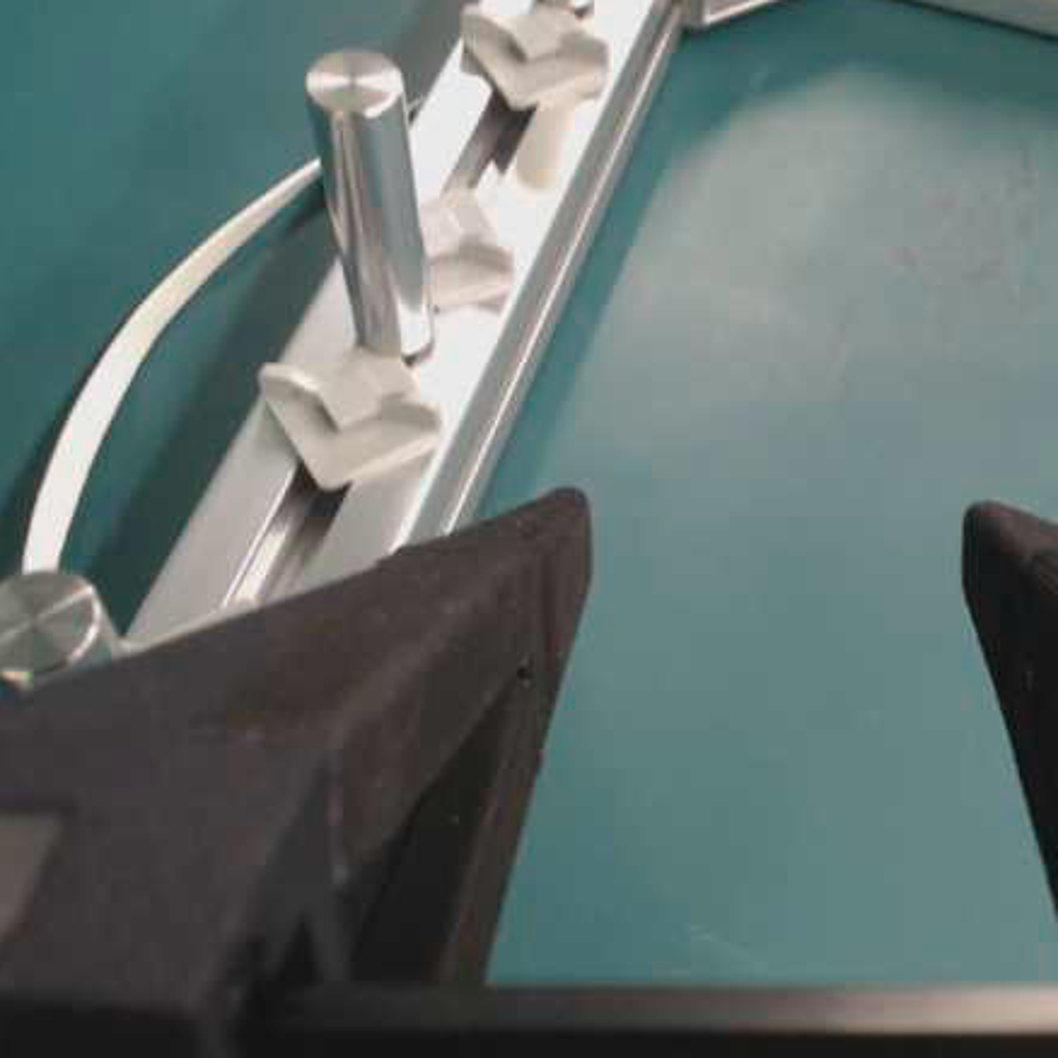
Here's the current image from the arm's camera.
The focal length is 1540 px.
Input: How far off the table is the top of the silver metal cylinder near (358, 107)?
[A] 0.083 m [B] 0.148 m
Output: [A] 0.083 m
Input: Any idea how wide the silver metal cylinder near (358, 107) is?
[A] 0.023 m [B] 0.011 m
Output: [B] 0.011 m
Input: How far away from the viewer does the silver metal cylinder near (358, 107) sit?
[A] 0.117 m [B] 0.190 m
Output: [B] 0.190 m
